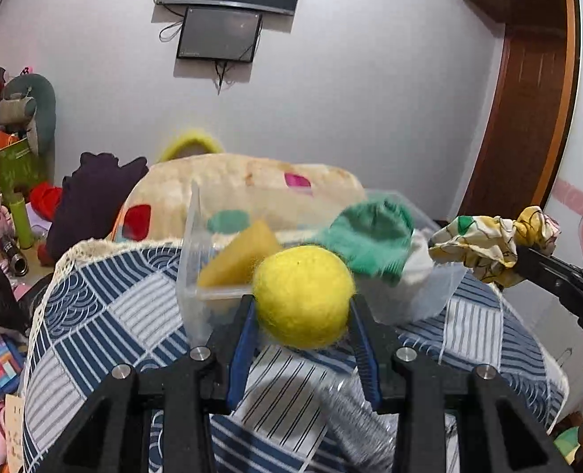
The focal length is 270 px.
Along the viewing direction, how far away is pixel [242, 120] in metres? 1.374 metres
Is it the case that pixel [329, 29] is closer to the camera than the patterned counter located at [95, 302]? no
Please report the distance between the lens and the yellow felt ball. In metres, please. 0.106 metres
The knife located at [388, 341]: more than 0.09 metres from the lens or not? not in this picture
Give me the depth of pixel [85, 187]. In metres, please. 0.536 metres
